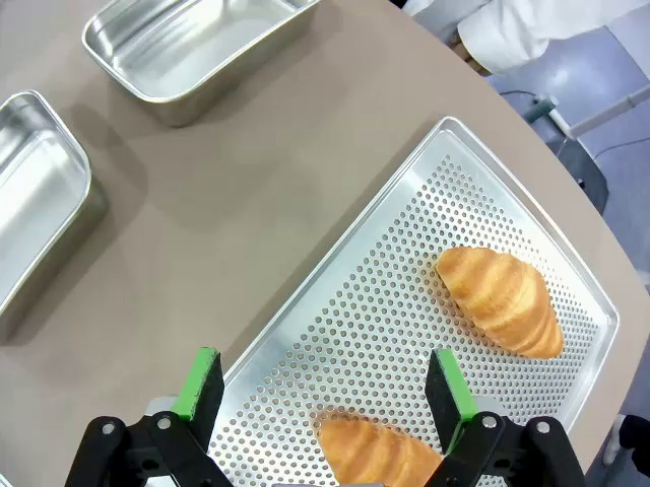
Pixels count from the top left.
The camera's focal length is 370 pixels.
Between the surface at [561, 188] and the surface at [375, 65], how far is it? A string stretched from the surface at [375, 65] to the surface at [561, 188] would measure 23.2 cm.
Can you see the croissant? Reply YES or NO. YES.
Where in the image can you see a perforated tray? [406, 264]
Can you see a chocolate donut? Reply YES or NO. NO.
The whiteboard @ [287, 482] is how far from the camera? This image doesn't seem to have a whiteboard in it.
